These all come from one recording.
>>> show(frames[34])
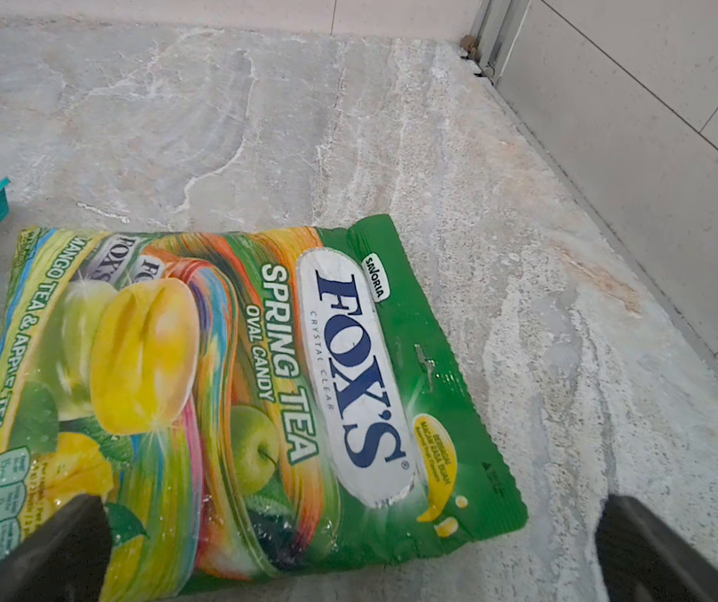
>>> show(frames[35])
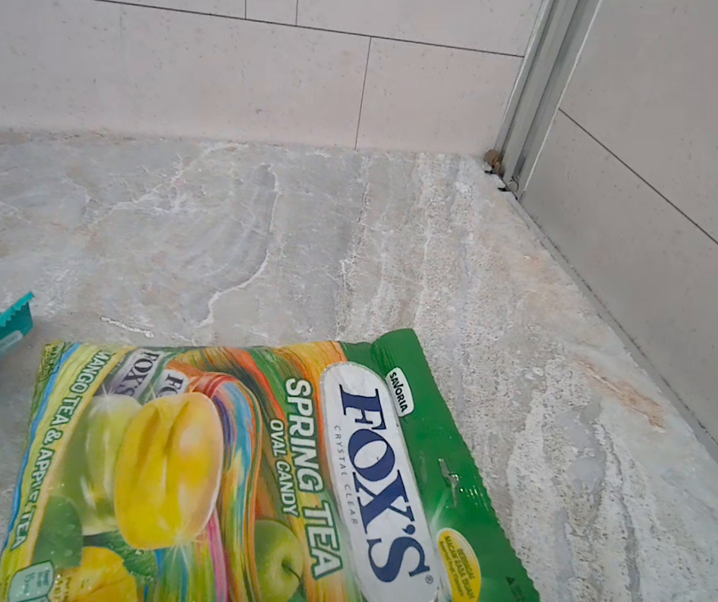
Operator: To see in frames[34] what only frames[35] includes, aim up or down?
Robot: up
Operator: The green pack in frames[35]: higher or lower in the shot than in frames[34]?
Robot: lower
